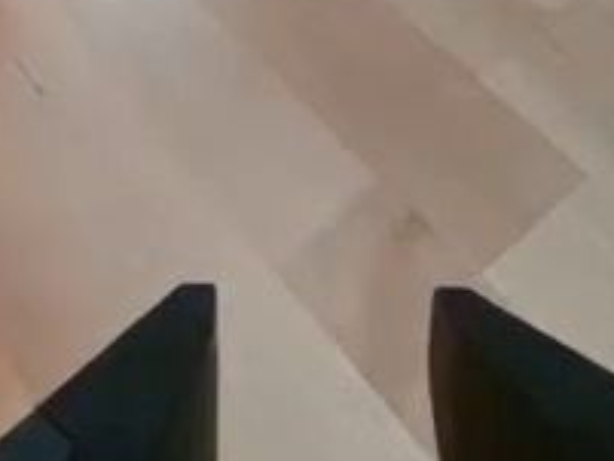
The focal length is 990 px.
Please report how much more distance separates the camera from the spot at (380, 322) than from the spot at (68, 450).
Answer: 25.2 centimeters
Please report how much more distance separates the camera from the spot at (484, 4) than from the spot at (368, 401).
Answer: 4.7 centimeters
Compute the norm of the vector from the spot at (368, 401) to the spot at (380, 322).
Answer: 2.6 centimeters
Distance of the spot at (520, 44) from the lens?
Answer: 34.4 centimeters
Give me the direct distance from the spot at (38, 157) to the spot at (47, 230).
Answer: 3.5 centimeters
